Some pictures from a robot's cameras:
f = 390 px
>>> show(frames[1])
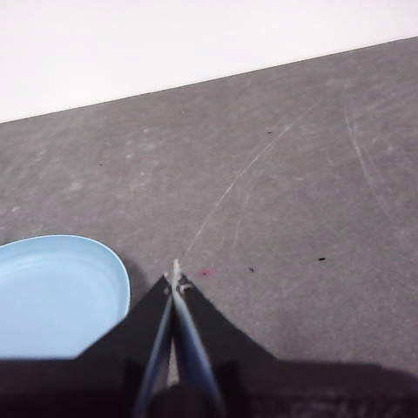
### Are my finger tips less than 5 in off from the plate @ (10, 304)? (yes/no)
no

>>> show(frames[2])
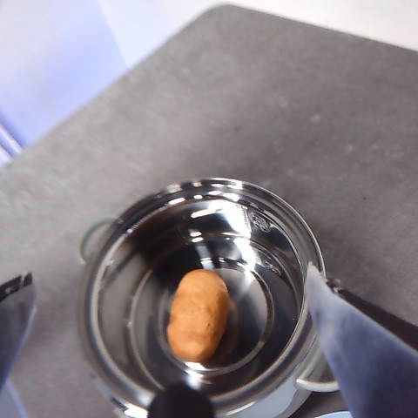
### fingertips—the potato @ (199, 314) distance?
around 10.1 in

